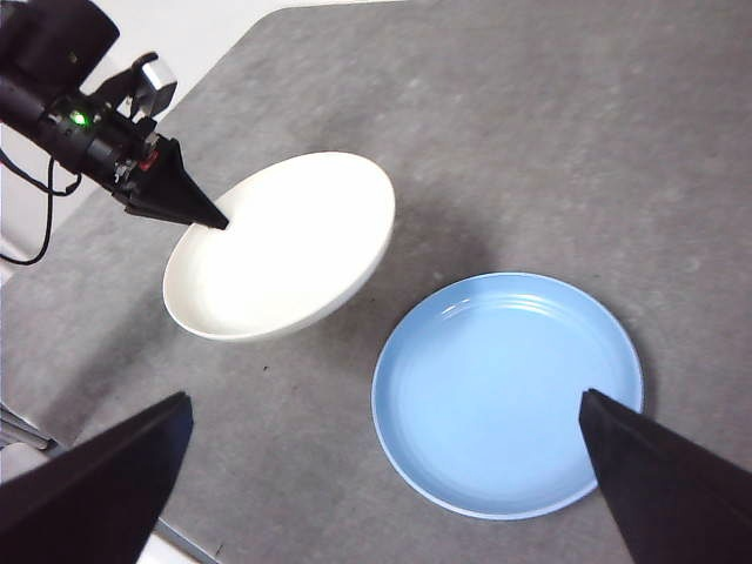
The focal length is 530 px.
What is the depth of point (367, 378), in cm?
46.1
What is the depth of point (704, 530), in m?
0.081
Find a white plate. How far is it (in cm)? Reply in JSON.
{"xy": [282, 246], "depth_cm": 44.8}
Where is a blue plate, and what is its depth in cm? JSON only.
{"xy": [508, 393], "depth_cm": 40.9}
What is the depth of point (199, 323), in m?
0.401
